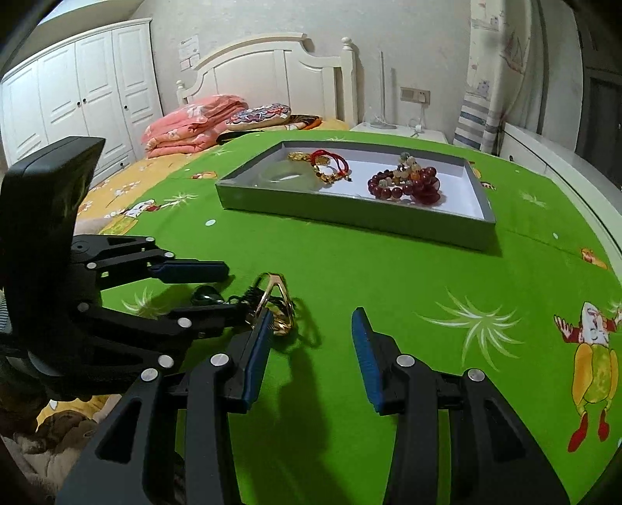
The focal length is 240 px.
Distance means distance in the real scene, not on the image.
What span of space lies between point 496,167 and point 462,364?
413 mm

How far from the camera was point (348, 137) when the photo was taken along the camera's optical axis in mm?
461

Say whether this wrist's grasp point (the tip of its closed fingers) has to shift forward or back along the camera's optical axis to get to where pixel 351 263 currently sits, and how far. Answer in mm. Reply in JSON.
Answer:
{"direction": "forward", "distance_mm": 58}

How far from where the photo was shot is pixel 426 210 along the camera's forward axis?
0.180 meters

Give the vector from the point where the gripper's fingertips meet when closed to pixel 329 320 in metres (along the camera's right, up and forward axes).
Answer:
(0.010, -0.005, 0.023)

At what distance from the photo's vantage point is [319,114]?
1.353 meters

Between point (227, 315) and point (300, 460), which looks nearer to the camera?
point (300, 460)

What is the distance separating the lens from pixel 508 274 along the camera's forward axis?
0.518 ft

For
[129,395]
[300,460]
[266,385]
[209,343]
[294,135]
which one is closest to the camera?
[129,395]

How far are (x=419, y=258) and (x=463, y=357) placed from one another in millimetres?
91

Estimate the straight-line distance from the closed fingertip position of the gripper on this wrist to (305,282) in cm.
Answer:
5.2

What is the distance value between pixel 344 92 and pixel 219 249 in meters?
1.412

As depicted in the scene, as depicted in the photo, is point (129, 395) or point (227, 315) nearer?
point (129, 395)

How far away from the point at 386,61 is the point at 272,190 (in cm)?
137.2

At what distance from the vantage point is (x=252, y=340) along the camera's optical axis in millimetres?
93

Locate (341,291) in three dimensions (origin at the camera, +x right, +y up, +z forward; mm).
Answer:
(20, -25, 169)

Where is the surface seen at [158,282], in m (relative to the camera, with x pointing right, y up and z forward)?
(-0.144, -0.025, 0.191)

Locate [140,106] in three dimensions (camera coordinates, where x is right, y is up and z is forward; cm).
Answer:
(-169.2, 148.0, 154.3)

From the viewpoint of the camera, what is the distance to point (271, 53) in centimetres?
113.4

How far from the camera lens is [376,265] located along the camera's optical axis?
18.4 centimetres

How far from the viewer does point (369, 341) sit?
3.59 inches

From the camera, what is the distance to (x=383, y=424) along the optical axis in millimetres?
99

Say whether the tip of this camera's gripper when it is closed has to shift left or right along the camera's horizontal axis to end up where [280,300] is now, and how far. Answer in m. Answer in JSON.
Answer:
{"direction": "left", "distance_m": 0.022}

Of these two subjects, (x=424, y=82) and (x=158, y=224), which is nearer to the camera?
(x=158, y=224)

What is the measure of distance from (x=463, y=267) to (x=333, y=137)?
405 mm

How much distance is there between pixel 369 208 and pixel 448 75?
1.382 meters

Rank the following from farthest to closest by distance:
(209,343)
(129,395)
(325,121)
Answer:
(325,121) > (209,343) > (129,395)
